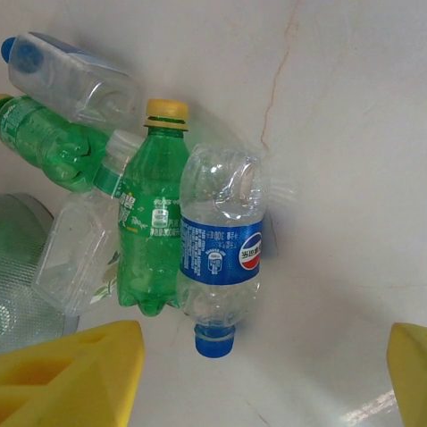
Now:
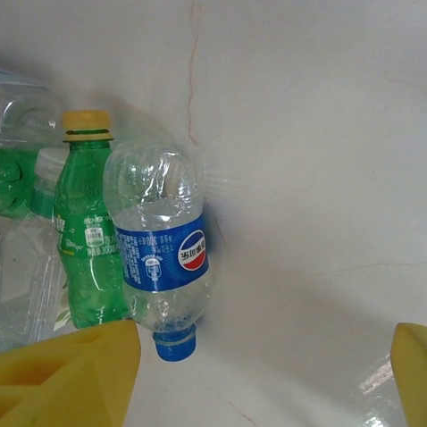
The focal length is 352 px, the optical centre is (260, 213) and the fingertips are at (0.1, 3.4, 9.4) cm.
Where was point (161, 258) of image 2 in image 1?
[224, 253]
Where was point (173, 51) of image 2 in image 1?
[261, 61]
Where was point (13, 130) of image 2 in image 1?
[95, 109]
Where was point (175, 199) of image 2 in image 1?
[246, 200]
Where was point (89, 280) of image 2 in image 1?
[145, 259]
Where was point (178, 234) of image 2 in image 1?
[243, 233]
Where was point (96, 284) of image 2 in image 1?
[151, 265]
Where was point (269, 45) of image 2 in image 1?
[358, 69]
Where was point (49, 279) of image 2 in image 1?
[99, 253]
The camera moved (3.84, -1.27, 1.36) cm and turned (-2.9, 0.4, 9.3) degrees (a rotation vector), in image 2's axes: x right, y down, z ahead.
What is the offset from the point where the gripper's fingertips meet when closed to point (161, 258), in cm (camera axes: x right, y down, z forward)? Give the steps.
Match in image 1: (224, 253)
Lens distortion: small
Corrected for the turn = (224, 253) rotated by (2.9, -0.4, -9.3) degrees = (227, 241)
Disparity in x = 227 - 161 = 66 px
Pixels from centre = 227 - 260 = -33 px
Depth = (focal length * move right - pixels from centre * move ahead) / disparity = (352 * 3.84 - (-33) * 1.36) / 66 = (1351.68 - (-44.88)) / 66 = 1396.56 / 66 = 21.2 cm
Right of the camera = (x - centre x) * depth / focal length = (161 - 260) * 21.2 / 352 = -6.0 cm
Down from the camera = (y - centre y) * depth / focal length = (258 - 213) * 21.2 / 352 = 2.7 cm
From the fingertips = (right, down, depth) - fingertips = (-6.0, 2.7, 21.2) - (0.1, 3.4, 9.4) = (-6.1, -0.7, 11.8) cm
Would the fingertips close on that exact spot? no
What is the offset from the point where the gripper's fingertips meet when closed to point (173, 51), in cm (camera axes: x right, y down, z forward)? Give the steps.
Match in image 1: (261, 61)
Lens distortion: small
Corrected for the turn = (261, 61) rotated by (2.9, -0.4, -9.3) degrees = (232, 42)
Disparity in x = 232 - 173 = 59 px
Pixels from centre = 232 - 260 = -28 px
Depth = (focal length * move right - pixels from centre * move ahead) / disparity = (352 * 3.84 - (-28) * 1.36) / 59 = (1351.68 - (-38.08)) / 59 = 1389.76 / 59 = 23.6 cm
Right of the camera ~ -5.9 cm
Down from the camera ~ -11.0 cm
From the fingertips = (right, down, depth) - fingertips = (-5.9, -11.0, 23.6) - (0.1, 3.4, 9.4) = (-6.0, -14.4, 14.2) cm
Would the fingertips close on that exact spot? no
